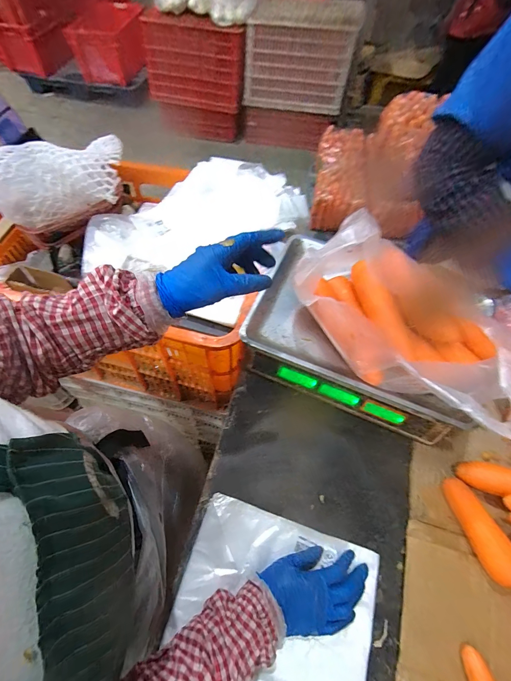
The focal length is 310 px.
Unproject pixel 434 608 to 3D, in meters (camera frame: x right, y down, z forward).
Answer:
(0.224, 0.341, 0.376)

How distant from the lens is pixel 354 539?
1.351 feet

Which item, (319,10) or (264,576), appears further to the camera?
(319,10)

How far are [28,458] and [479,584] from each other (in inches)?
20.74

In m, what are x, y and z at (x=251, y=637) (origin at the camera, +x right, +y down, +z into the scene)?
(-0.004, 0.313, 0.289)

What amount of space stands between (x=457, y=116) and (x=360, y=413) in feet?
1.68

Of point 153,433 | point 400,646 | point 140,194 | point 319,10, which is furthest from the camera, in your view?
point 319,10

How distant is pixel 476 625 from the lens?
0.36 m

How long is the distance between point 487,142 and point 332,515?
62.3 cm

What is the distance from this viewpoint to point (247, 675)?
0.27 meters

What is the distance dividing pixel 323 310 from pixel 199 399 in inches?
16.07

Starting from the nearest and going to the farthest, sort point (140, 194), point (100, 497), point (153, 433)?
point (100, 497) → point (153, 433) → point (140, 194)

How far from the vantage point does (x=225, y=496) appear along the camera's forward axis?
419mm

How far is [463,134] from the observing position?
0.59 meters

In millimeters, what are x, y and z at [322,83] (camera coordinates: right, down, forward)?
(423, -1695, 2376)

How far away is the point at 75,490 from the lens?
190mm

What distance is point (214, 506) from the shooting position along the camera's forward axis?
1.339ft

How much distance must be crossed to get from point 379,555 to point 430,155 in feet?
2.21

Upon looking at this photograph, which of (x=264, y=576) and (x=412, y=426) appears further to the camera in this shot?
(x=412, y=426)

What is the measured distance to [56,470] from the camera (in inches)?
7.36

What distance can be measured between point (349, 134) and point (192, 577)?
228.3 centimetres

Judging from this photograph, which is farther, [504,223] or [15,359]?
[504,223]

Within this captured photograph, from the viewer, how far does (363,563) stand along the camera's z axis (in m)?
0.39
